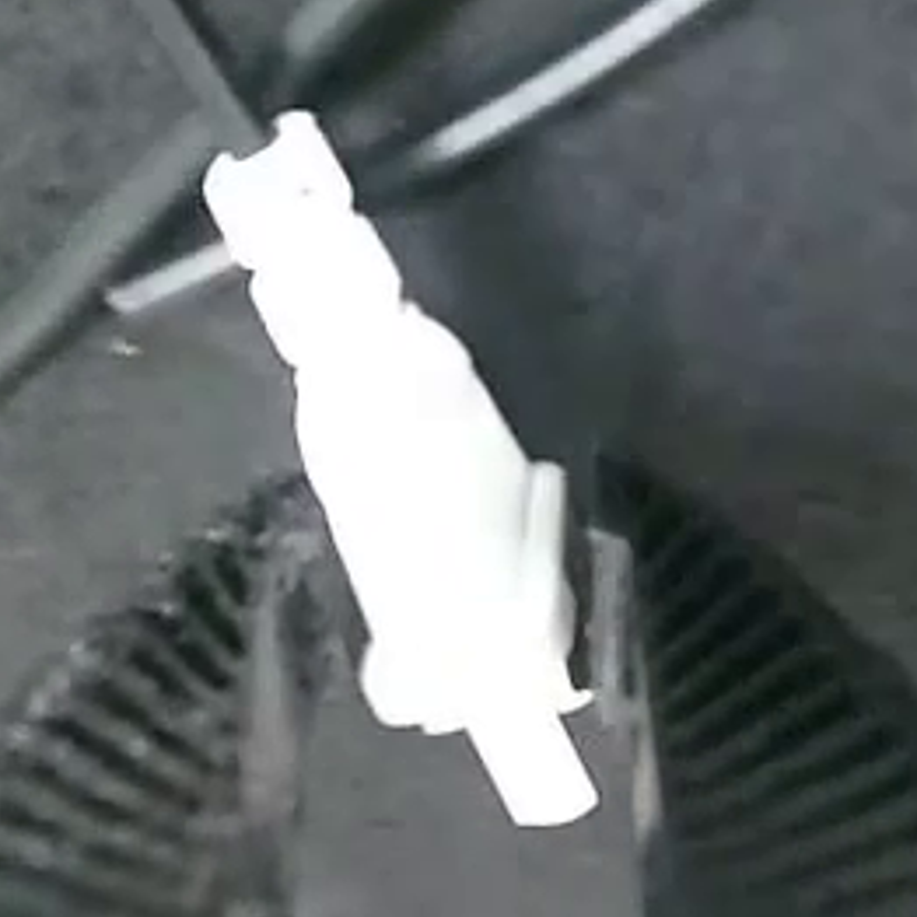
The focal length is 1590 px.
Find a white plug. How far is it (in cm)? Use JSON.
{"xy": [446, 523], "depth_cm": 11.3}
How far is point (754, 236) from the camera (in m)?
0.12
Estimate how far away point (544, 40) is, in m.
0.11
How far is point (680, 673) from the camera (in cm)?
10.4
